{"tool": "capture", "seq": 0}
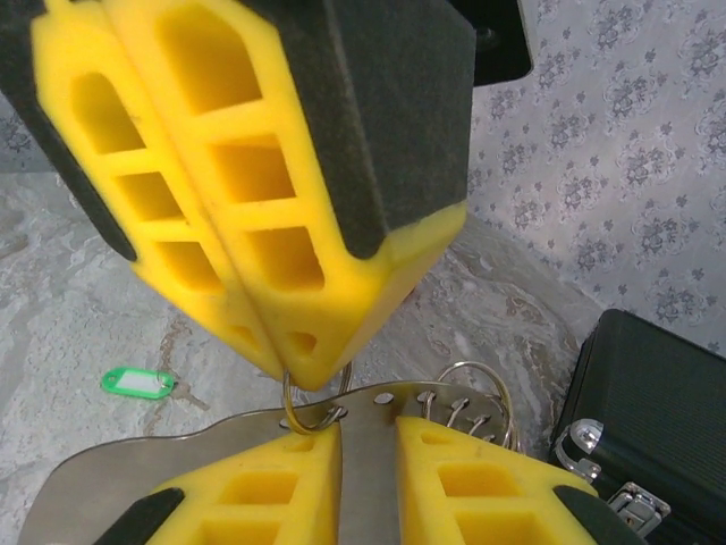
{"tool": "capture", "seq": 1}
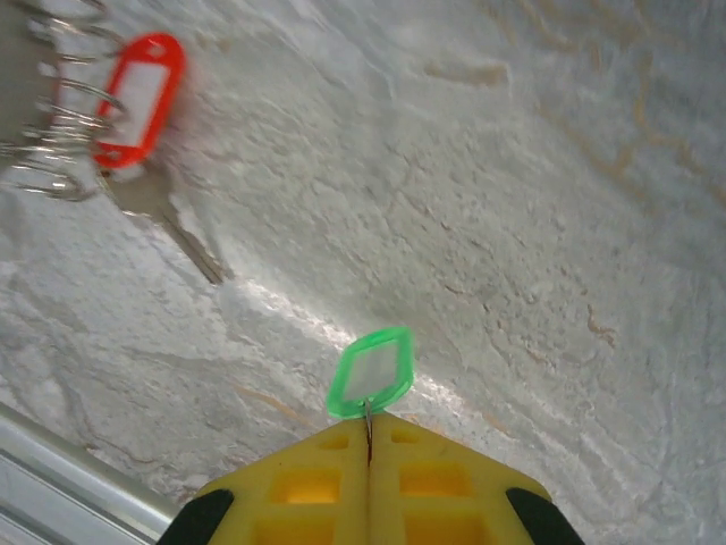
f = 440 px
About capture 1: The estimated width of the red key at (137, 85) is 21 mm.
